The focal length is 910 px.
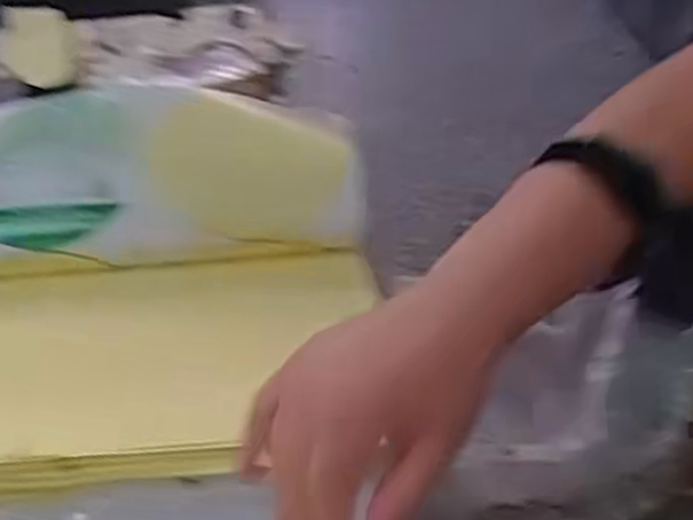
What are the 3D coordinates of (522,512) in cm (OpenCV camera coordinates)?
(23.6, 34.3, 127.0)

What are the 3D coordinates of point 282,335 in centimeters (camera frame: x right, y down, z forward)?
(-4.8, 5.5, 66.4)

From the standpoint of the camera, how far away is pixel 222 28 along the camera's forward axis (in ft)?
2.953

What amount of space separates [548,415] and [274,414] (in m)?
0.859

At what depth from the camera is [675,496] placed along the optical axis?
1.296m

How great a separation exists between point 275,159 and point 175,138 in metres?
0.095

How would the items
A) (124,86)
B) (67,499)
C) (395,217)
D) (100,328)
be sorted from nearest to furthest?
(67,499), (100,328), (124,86), (395,217)

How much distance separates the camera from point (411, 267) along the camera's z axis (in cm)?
164.2

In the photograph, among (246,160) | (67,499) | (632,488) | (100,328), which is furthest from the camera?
(632,488)

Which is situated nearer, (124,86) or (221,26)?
(124,86)

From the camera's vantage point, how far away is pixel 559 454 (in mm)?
1210

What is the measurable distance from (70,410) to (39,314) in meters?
0.081

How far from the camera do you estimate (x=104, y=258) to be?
668mm

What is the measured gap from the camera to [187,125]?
79.1cm

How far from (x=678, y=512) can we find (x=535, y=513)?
18.8 centimetres

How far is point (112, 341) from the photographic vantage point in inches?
25.04

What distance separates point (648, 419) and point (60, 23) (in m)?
0.913

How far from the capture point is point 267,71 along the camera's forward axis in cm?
83.6

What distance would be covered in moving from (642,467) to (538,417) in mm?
176

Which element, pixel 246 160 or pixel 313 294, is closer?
pixel 313 294

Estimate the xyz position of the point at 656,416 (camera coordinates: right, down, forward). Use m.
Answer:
(0.413, 0.211, 1.282)

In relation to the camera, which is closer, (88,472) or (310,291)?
(88,472)

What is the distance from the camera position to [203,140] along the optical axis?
80.7 centimetres
